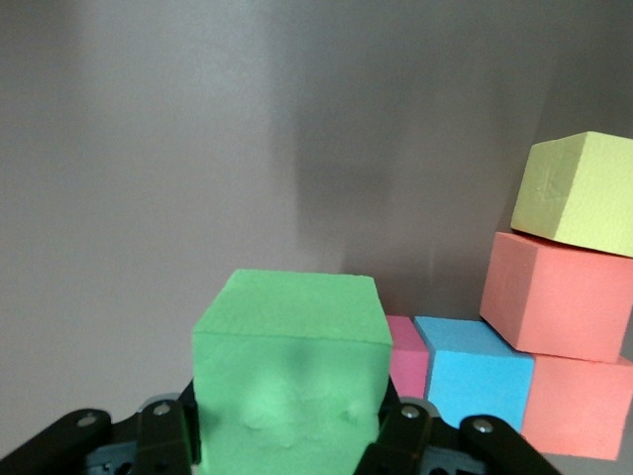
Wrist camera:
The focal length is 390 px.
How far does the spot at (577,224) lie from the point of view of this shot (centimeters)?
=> 20.4 cm
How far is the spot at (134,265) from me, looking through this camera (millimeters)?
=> 278 mm
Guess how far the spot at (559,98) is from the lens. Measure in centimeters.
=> 25.2 cm
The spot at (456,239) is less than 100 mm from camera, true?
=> No
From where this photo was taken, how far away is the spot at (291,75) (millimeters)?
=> 255 mm
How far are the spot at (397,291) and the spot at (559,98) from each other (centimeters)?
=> 16.8 cm
